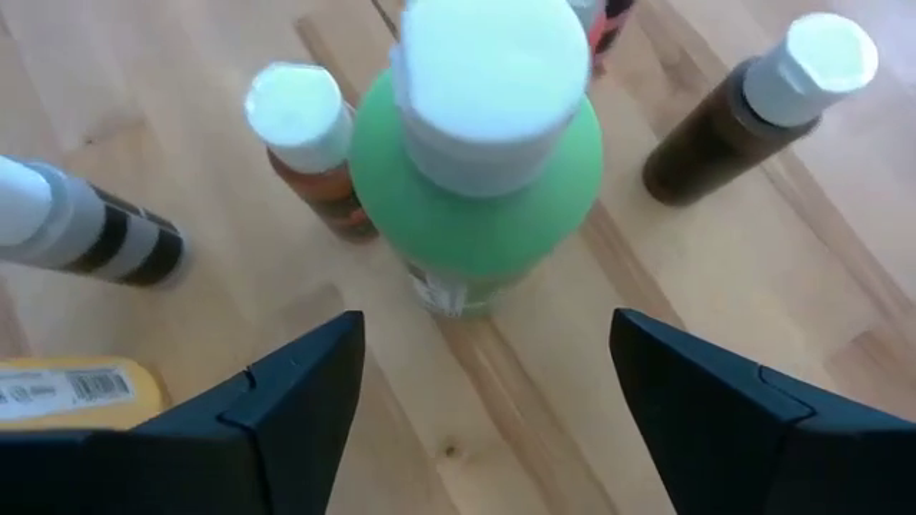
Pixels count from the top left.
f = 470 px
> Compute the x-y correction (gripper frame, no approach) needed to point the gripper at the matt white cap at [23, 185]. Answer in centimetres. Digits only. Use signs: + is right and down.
[-13.8, -2.6]
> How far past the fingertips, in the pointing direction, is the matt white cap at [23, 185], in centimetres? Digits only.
3.9
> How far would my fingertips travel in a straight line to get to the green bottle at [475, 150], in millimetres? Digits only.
58
